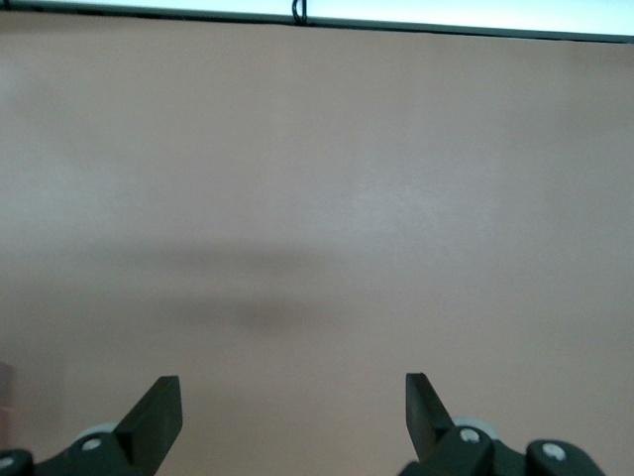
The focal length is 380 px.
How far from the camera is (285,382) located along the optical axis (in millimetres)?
548

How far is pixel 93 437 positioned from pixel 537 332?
0.571m

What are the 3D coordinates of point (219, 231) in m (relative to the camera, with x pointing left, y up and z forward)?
(0.142, 0.011, 0.546)

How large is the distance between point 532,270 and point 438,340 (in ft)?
0.538

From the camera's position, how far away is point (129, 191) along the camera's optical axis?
54.8 centimetres

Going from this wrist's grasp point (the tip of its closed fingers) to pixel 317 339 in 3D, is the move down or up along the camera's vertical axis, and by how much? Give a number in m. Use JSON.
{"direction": "down", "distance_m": 0.082}

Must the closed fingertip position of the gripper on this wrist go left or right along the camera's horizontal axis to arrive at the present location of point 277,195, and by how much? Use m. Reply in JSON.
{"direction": "left", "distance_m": 0.048}

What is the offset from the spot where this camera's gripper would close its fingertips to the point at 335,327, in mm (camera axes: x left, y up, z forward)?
(-33, -65, 380)

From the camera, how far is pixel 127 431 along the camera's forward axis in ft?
0.370

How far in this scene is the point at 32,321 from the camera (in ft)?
1.828

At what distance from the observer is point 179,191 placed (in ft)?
1.791

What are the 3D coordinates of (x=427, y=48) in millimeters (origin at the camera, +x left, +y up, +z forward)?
(-150, 266, 529)

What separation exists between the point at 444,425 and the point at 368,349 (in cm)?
44.2

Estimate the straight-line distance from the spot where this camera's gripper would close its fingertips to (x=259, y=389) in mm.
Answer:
422

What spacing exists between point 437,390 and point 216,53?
57.1cm

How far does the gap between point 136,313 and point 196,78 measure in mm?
348

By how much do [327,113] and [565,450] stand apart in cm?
50.1

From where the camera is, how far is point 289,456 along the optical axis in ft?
1.805

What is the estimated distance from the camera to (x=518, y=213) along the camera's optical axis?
20.92 inches

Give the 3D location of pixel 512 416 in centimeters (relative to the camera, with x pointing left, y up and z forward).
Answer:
(-27.4, -25.1, 53.9)

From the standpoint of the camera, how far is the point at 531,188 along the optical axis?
1.738 feet

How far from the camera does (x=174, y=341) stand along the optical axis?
55.1 cm
